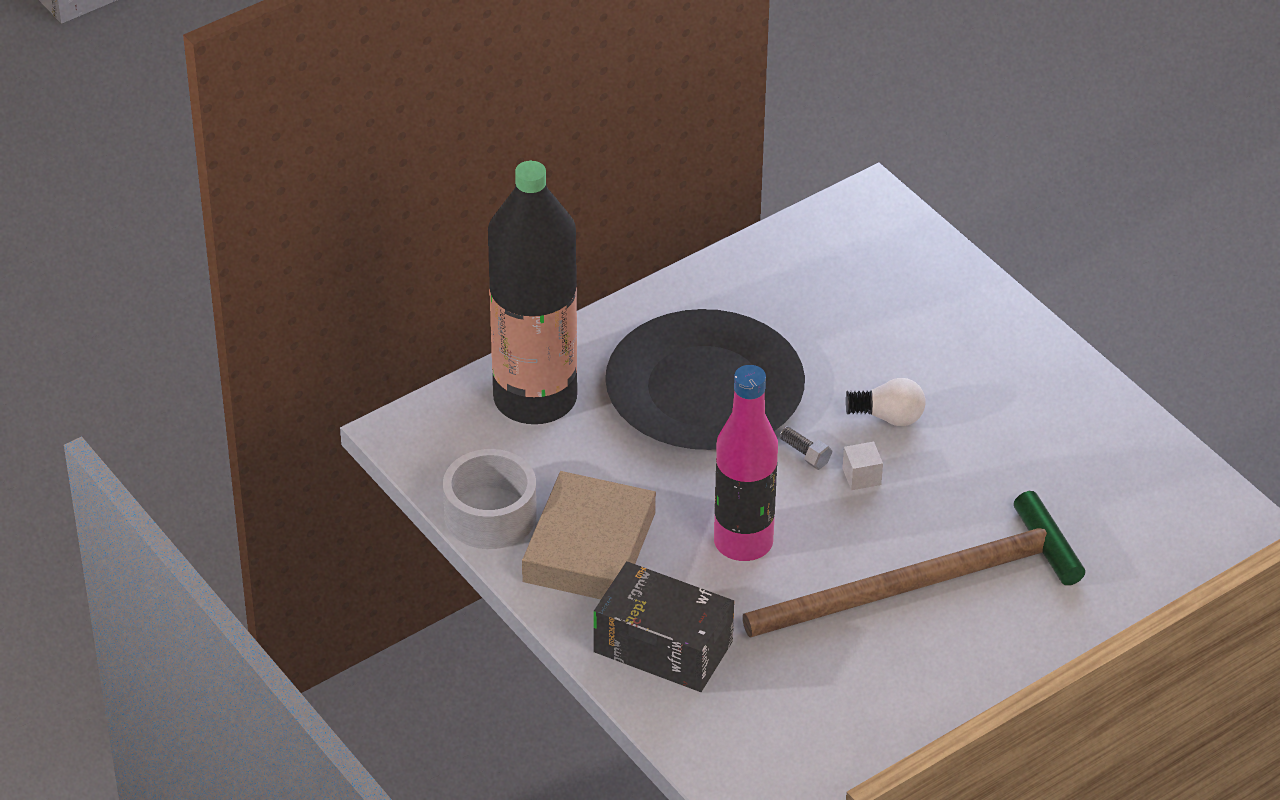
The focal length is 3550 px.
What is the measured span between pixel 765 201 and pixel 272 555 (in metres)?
1.114

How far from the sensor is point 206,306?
4.766 m

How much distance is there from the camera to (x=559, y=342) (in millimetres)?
3607

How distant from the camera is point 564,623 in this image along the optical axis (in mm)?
3486

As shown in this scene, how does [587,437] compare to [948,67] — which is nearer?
[587,437]

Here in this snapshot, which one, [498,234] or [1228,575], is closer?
[1228,575]

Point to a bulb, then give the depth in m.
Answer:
(889, 402), 3.649 m

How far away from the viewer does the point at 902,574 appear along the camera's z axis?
350.0cm

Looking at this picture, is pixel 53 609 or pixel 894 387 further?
pixel 53 609

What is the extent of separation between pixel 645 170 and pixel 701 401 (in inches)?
18.84

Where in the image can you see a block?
(862,465)

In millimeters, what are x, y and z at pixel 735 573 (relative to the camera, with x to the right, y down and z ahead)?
(95, 173, 3534)

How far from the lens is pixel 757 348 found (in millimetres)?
3746

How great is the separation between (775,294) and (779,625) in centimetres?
48.5

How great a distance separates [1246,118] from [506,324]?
1801 mm

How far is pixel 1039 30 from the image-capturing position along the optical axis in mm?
5188

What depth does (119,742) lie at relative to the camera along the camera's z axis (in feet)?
12.279

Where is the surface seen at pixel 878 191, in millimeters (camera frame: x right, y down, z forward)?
(264, -231, 3937)

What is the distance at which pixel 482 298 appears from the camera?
4051 millimetres
